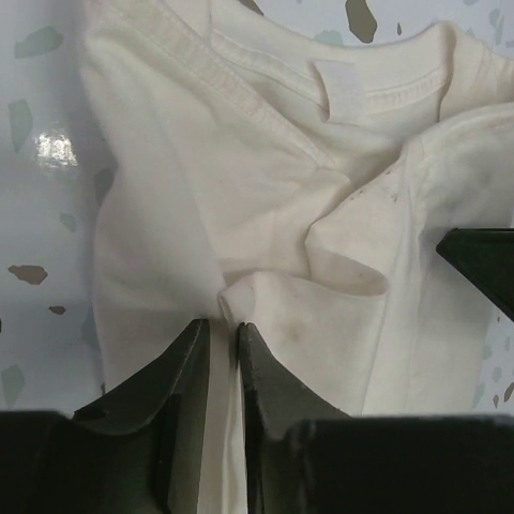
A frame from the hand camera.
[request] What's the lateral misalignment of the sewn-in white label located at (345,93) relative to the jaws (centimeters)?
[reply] 5.1 centimeters to the right, more or less.
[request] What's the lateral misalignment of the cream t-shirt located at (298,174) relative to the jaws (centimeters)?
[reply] 2.9 centimeters to the right, more or less.
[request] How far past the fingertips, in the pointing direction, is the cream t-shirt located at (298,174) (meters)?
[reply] Around 0.057 meters forward.
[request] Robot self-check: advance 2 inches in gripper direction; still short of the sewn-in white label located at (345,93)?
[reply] yes
